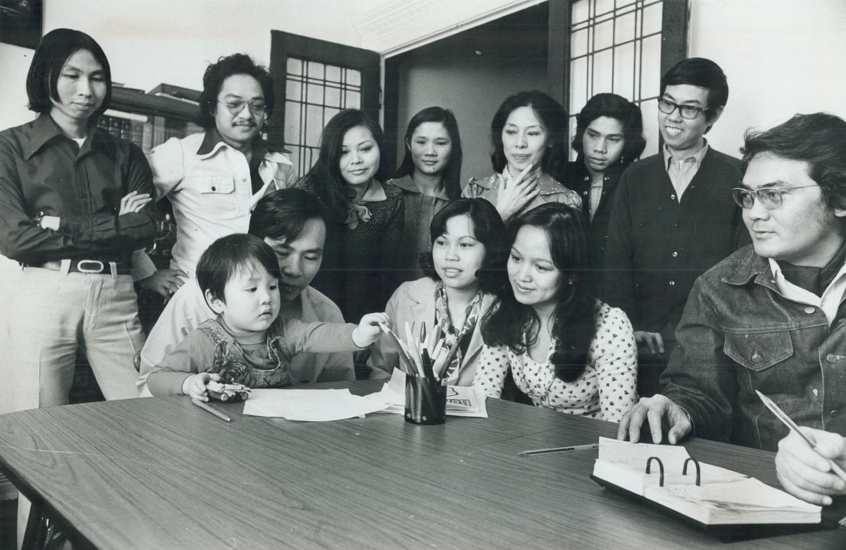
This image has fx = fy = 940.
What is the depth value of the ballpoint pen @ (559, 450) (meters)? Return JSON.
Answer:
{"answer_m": 1.41}
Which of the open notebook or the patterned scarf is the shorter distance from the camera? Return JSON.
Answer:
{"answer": "open notebook"}
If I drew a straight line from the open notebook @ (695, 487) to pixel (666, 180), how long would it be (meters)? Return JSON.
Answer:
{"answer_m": 1.02}
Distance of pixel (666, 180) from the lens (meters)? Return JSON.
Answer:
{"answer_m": 2.08}
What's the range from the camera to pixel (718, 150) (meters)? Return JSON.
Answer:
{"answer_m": 1.96}
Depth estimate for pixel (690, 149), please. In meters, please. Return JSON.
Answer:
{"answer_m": 2.03}
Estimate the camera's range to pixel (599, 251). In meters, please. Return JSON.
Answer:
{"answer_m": 2.16}
